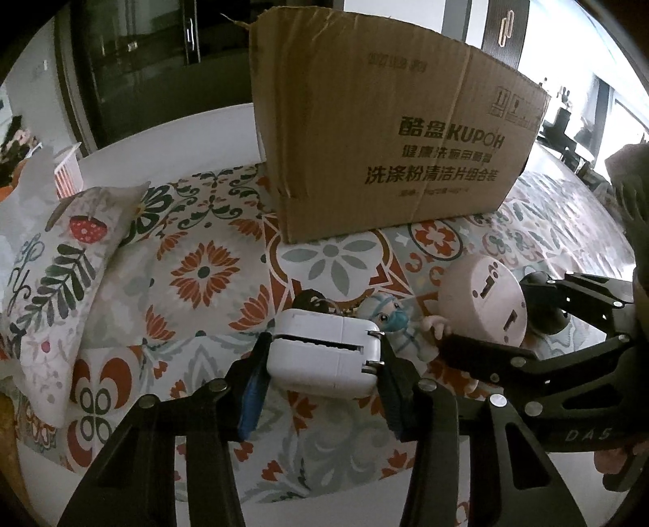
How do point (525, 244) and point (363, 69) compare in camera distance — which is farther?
point (525, 244)

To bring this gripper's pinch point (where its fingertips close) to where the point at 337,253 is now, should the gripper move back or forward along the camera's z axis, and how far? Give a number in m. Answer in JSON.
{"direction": "forward", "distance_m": 0.045}

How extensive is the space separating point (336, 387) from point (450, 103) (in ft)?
0.517

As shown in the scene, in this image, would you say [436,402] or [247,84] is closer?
[436,402]

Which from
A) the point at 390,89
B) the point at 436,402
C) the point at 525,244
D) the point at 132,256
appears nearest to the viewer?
the point at 436,402

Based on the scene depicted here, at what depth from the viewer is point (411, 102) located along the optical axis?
0.334 feet

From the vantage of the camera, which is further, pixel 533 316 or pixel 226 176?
pixel 226 176

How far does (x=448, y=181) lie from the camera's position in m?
0.160

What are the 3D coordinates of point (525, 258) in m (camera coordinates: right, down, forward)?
(0.202, -0.018, 0.186)

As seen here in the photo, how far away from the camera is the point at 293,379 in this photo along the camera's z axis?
0.085 m

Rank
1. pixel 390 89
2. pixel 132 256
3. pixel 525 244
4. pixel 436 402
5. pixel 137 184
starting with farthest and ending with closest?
pixel 137 184, pixel 525 244, pixel 132 256, pixel 390 89, pixel 436 402

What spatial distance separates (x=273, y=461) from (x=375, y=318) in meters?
0.091

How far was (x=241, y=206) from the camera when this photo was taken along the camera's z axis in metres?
0.204

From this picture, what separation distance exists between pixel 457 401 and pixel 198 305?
0.493ft

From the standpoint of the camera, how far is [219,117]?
14.06 inches

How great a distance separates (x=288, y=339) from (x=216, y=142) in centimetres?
31.5

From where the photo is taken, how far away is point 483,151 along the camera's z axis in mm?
141

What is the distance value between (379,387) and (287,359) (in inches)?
1.47

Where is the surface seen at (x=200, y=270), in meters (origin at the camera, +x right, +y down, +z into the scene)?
(-0.086, -0.004, 0.162)

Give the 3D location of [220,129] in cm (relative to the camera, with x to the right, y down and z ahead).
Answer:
(-15.9, -23.1, 32.0)

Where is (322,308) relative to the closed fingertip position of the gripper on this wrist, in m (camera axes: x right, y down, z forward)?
(0.001, -0.016, 0.015)

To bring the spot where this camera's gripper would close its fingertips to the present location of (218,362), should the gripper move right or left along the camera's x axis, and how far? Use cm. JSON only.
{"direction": "left", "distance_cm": 5.8}

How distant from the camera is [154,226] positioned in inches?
7.45

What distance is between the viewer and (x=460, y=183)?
165 mm

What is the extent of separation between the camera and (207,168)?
0.800 feet

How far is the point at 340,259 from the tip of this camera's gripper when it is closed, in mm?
63

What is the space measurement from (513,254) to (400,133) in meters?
0.165
